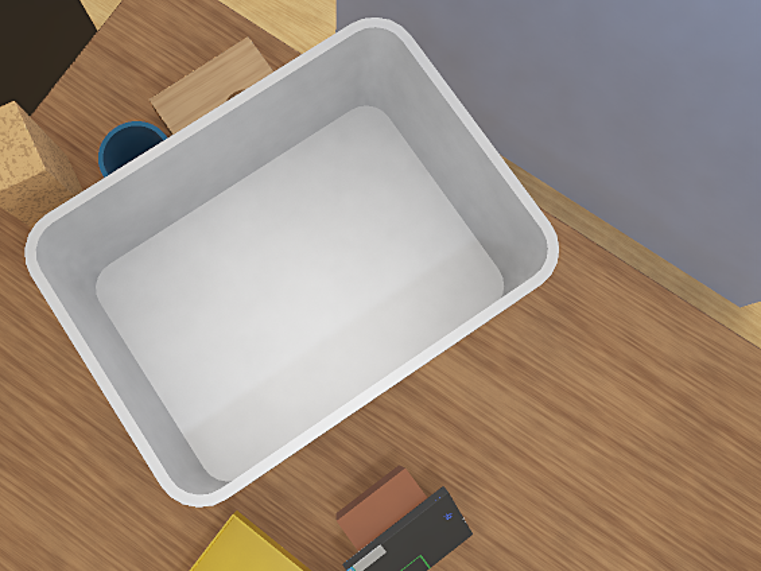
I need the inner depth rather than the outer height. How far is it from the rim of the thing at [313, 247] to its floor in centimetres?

14 centimetres

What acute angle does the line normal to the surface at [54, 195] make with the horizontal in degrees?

0°

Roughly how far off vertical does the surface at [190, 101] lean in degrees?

90°

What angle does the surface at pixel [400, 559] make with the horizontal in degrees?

53°

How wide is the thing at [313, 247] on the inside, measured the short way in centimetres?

22 centimetres

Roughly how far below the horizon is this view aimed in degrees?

79°

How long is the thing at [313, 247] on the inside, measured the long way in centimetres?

31 centimetres

